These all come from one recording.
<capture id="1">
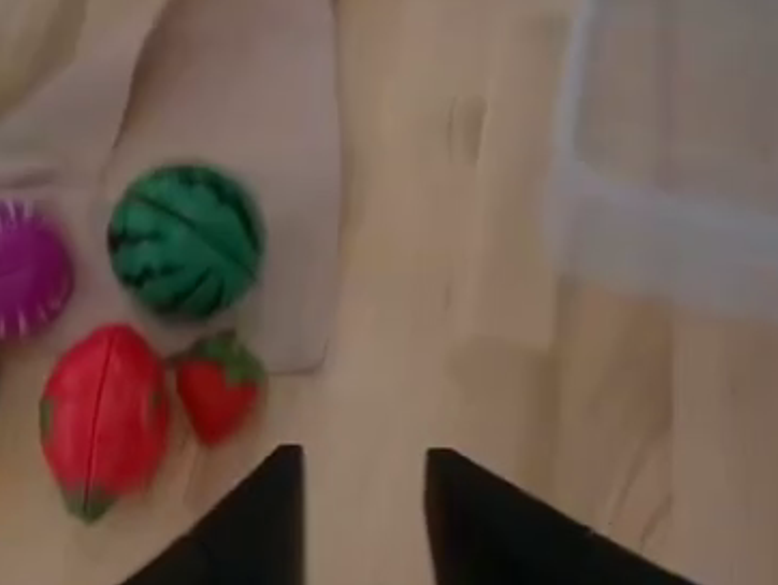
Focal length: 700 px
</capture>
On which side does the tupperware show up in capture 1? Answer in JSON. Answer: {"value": "right"}
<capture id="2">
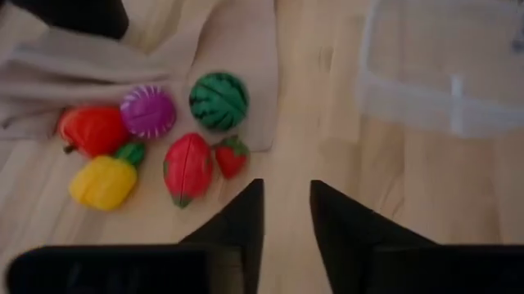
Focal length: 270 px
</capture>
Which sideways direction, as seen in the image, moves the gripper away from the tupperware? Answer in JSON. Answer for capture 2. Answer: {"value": "left"}
